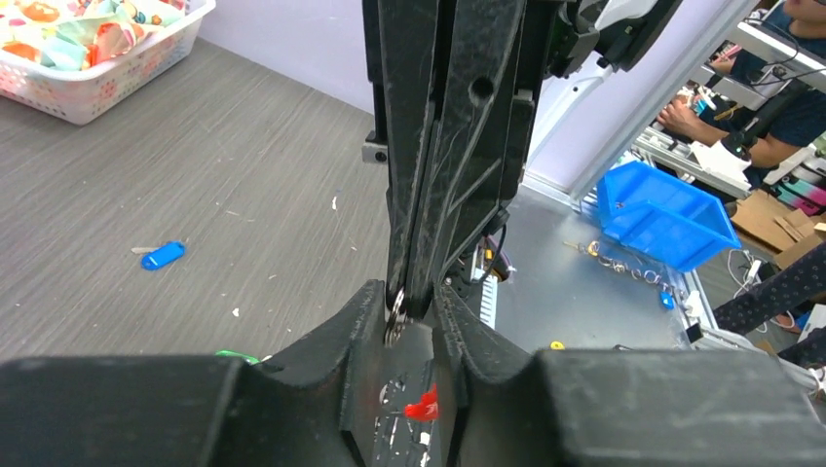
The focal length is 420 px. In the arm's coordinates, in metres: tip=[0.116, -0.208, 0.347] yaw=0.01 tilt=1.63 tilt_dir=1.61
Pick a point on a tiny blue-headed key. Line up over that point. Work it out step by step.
Tiny blue-headed key: pixel (170, 252)
Spot straight below the gripper: (405, 286)
Error right in the image ≈ -0.183 m
Error up in the image ≈ 0.235 m
Image right, in the arm's axes = (cos(yaw), sin(yaw)) = (cos(0.01), sin(0.01)) = (1.000, 0.010)
Image up, in the arm's axes = (-sin(yaw), cos(yaw)) = (-0.010, 1.000)
Move = error right × image right + error up × image up = -0.183 × (1.000, 0.010) + 0.235 × (-0.010, 1.000) = (-0.185, 0.233) m
Goal = tip + move = (0.116, -0.208) + (-0.185, 0.233) = (-0.069, 0.025) m
Distance to move = √((-0.185)² + 0.233²) = 0.298 m
Lined up before the move (within 0.02 m)? 0.298 ≥ 0.02, so no
